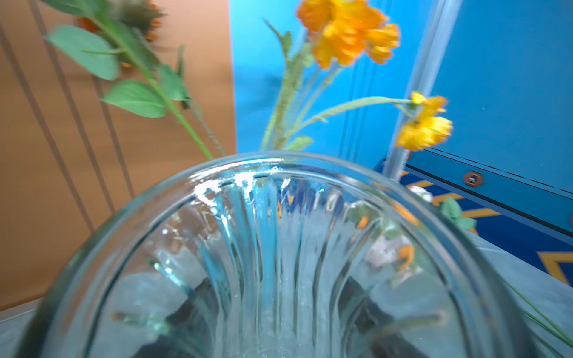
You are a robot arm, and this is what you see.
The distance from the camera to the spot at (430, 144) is 0.267 m.
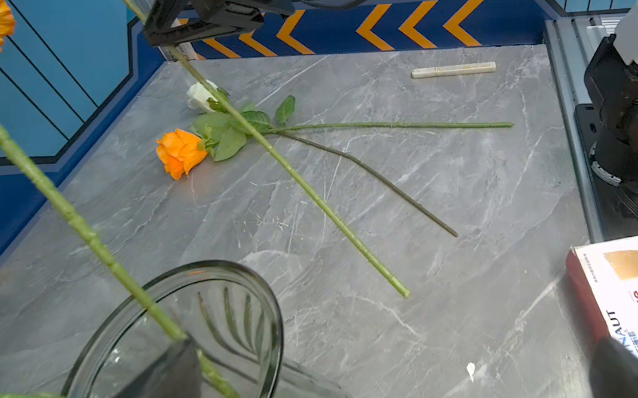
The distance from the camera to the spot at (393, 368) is 0.383 m.
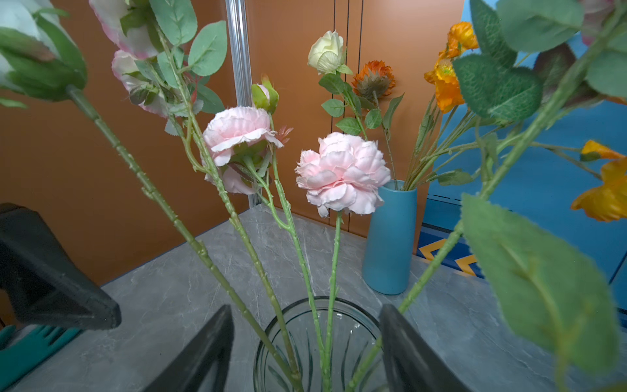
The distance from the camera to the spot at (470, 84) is 0.116 m.
